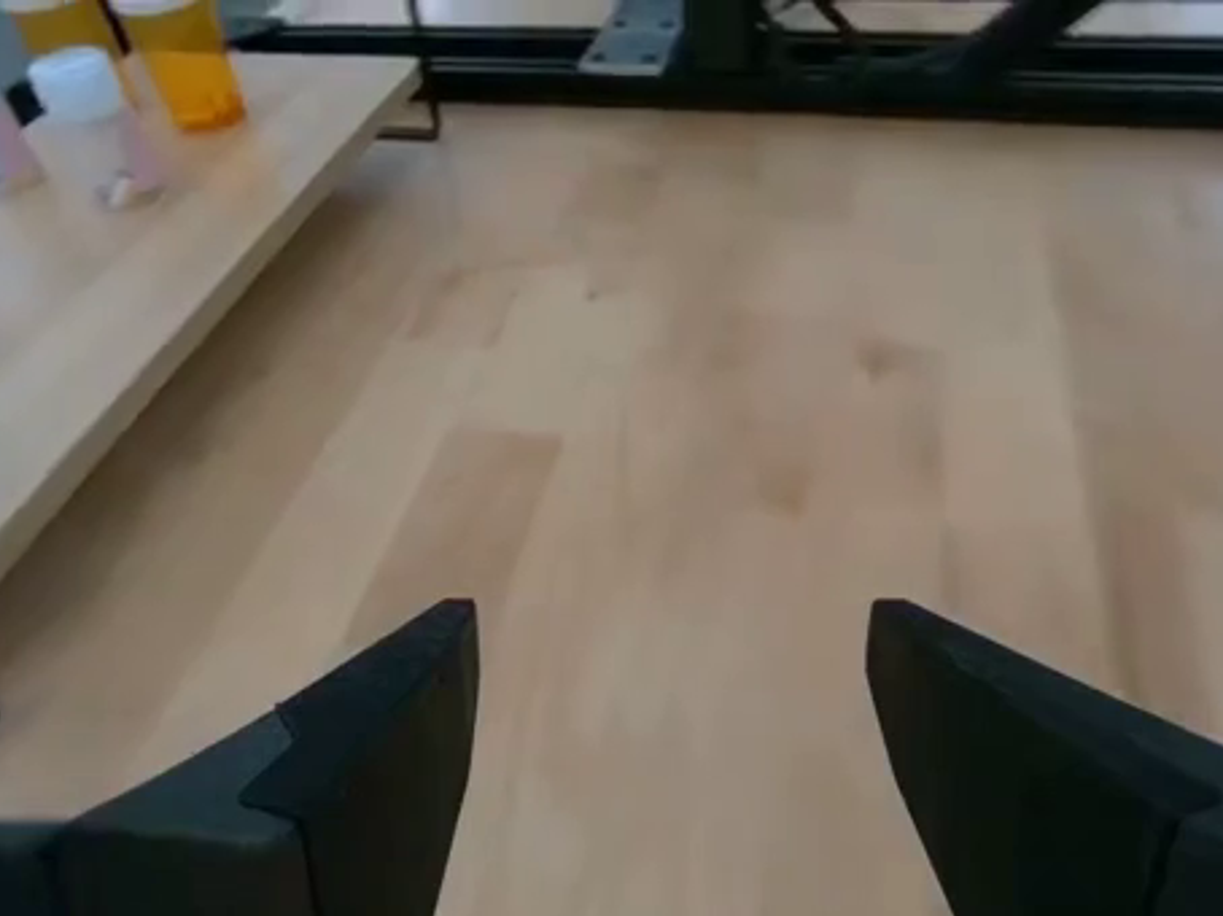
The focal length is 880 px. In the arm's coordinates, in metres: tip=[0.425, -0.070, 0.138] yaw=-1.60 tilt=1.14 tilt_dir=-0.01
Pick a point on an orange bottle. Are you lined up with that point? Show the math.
Orange bottle: pixel (195, 52)
Spot straight below the gripper: below the picture
Gap right in the picture ≈ -0.206 m
Gap up in the picture ≈ 0.388 m
Picture right, in the arm's axes = (cos(yaw), sin(yaw)) = (cos(-1.60), sin(-1.60)) = (-0.029, -1.000)
Picture up, in the arm's axes = (-sin(yaw), cos(yaw)) = (1.000, -0.029)
Move = gap right * picture right + gap up * picture up = -0.206 * (-0.029, -1.000) + 0.388 * (1.000, -0.029) = (0.394, 0.195) m
Goal = tip + move = (0.425, -0.070) + (0.394, 0.195) = (0.819, 0.125) m
Distance to move = sqrt(0.394^2 + 0.195^2) = 0.440 m
Lined up (within 0.02 m)? 0.440 >= 0.02, so no
